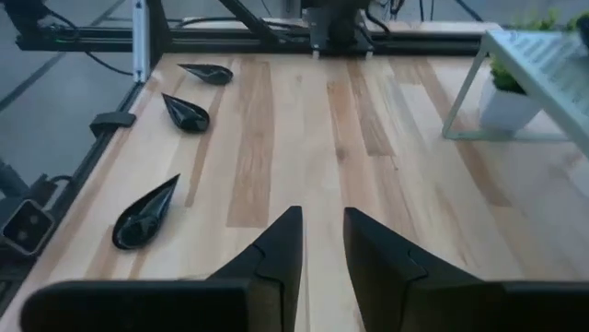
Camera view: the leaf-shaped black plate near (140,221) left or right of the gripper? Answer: left
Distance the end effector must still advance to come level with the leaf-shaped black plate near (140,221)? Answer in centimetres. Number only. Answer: 18.7
